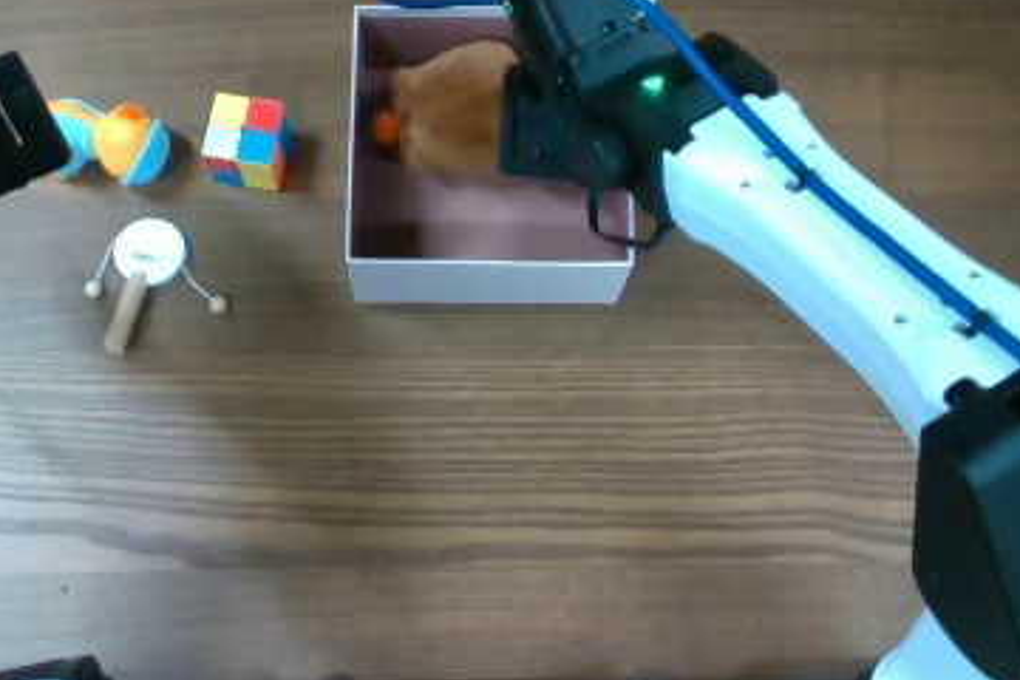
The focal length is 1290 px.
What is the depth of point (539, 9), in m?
0.655
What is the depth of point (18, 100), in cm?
70.4
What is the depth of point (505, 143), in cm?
79.3
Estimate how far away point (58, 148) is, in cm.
71.4
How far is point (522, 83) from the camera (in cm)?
76.2
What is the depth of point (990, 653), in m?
0.480
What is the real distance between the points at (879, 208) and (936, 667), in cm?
23.0
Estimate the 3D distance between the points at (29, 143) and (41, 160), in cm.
1.1
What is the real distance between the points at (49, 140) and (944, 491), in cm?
49.4
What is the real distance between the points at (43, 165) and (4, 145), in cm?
3.0
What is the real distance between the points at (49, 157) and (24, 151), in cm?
1.4
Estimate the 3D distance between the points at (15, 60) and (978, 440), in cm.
52.2
